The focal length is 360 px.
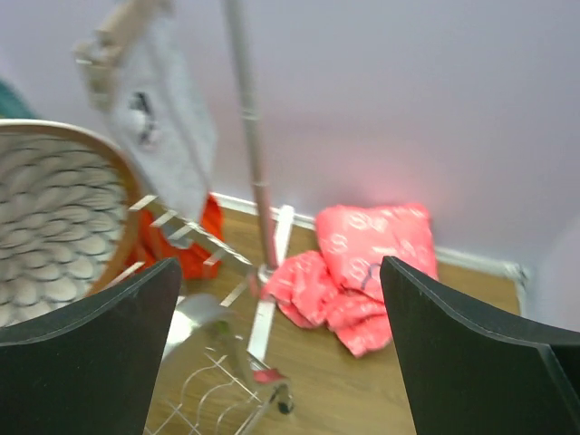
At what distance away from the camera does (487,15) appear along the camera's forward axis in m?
0.464

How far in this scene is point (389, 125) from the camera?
0.616 m

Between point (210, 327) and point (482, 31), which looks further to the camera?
point (482, 31)

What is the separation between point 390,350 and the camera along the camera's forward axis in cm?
60.3

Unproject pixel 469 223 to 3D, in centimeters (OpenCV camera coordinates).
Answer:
(35.6, 0.8, 70.9)

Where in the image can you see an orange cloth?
(172,245)

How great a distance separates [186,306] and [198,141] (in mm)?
418

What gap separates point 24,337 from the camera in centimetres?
7.1

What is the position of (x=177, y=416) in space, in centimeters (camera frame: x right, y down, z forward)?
(-17.6, 30.0, 53.7)

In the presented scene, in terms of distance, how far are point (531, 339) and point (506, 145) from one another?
2.017 ft

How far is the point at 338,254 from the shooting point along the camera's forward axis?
0.651 m

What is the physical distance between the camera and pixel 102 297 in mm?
100

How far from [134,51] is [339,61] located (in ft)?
1.042

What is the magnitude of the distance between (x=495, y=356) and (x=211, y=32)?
2.152 feet

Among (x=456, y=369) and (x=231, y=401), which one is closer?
(x=456, y=369)

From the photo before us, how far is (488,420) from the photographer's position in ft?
0.232

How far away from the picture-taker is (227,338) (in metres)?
0.256

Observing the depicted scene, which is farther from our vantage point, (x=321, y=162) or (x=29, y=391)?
(x=321, y=162)
